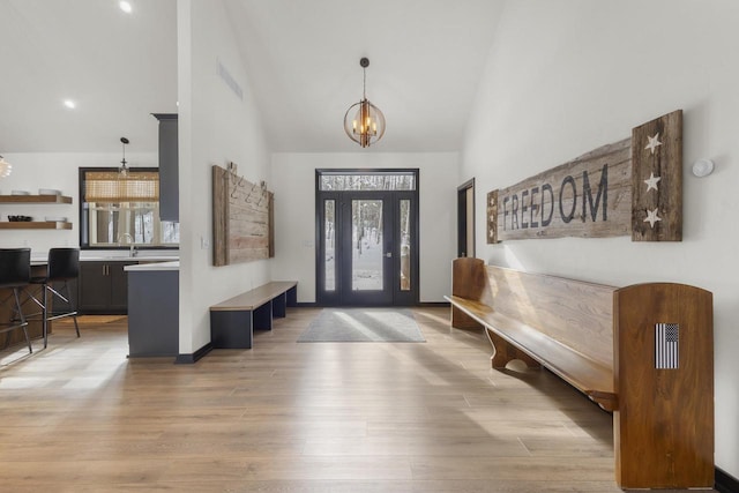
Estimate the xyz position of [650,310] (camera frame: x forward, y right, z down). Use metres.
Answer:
(1.66, 1.30, 0.29)

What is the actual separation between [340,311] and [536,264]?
3.56 m

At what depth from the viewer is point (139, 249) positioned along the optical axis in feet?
21.0

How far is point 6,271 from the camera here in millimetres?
3615

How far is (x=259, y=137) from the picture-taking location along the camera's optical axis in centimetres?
564

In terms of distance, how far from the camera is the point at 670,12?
6.15 feet

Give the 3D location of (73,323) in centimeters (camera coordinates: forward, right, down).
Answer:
(528, -436, 114)

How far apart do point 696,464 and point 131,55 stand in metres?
6.56

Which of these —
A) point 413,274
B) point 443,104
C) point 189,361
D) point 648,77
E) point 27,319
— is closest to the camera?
point 648,77

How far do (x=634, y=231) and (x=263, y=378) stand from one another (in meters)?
2.92

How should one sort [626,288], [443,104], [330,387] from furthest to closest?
[443,104] > [330,387] > [626,288]

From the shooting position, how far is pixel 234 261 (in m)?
4.38

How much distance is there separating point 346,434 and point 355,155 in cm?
514

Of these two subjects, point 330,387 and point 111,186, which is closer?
point 330,387

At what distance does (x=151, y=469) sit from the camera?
1.86m

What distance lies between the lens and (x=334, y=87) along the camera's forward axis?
521 centimetres

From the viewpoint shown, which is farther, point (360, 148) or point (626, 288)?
point (360, 148)

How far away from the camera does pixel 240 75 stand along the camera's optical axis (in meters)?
4.79

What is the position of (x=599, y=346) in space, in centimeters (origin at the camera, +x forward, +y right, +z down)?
(222, 142, 62)

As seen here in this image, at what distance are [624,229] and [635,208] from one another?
180mm

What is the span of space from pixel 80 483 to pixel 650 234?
3.19 meters

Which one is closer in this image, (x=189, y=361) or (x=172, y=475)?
(x=172, y=475)

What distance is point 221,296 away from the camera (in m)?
4.20
